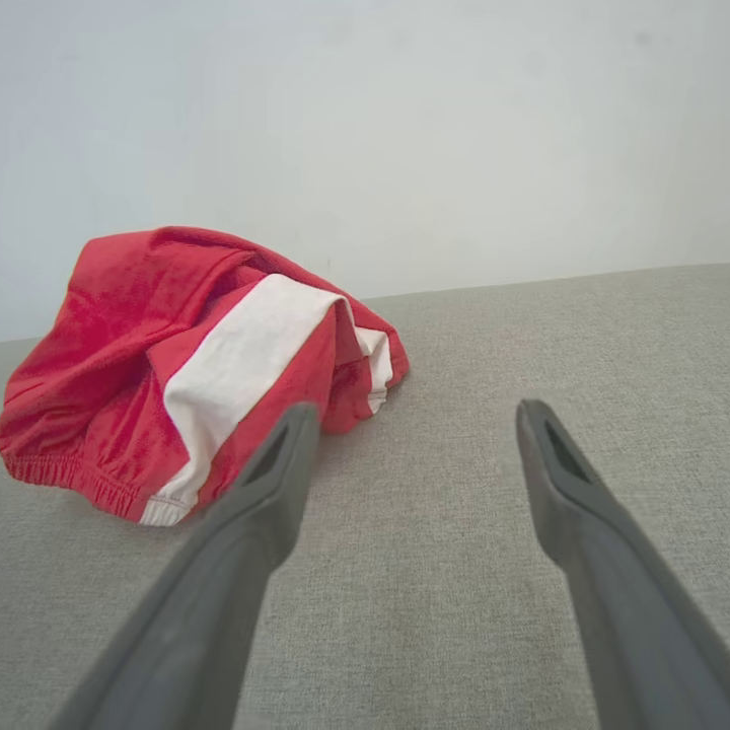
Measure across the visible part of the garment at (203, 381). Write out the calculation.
Real size ≈ 14.9 cm
Edges: (126, 518), (276, 255)
Apparent size = sqrt((276 - 126)^2 + (518 - 255)^2) = 303 px
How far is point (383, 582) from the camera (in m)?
0.22
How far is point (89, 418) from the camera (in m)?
0.24
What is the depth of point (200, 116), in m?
0.56
